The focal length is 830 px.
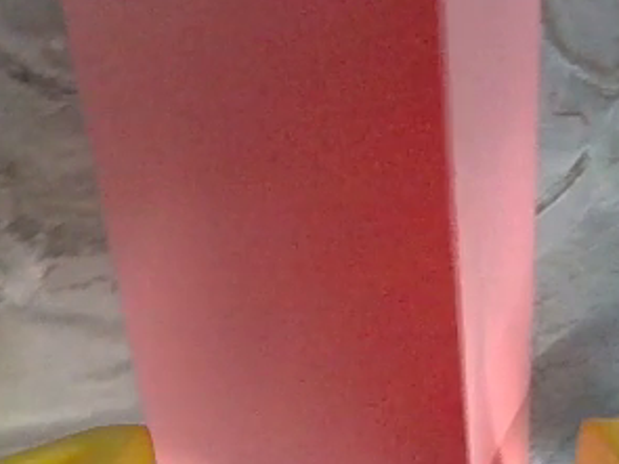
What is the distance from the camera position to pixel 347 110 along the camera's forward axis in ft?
0.264

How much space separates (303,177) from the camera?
86 mm

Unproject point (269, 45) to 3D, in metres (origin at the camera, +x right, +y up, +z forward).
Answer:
(-0.004, 0.018, 0.080)

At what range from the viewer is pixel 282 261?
9.2cm

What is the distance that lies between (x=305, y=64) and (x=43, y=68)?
3.1cm

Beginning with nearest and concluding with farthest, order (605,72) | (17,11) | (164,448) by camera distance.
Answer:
(17,11), (164,448), (605,72)

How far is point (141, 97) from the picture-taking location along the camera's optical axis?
89 mm

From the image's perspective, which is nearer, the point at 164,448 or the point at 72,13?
the point at 72,13

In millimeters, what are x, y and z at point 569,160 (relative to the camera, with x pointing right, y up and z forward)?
(61, 17, 188)

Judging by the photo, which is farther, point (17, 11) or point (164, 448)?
point (164, 448)

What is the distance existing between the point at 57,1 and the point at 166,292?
36mm

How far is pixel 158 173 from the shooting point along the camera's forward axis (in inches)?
3.66

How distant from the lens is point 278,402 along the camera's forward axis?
103mm

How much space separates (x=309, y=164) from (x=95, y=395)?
0.048 m

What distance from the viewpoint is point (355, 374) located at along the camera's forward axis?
9.6cm

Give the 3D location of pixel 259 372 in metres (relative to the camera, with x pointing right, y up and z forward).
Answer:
(-0.006, -0.017, 0.102)

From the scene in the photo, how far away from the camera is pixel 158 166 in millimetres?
93

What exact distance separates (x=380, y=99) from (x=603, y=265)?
16.1 cm

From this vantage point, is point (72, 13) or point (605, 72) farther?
point (605, 72)

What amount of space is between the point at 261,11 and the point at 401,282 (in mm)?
32

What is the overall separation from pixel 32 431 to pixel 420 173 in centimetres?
6.0

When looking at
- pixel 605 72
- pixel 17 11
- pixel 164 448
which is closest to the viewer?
pixel 17 11

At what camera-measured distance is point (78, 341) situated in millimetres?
106
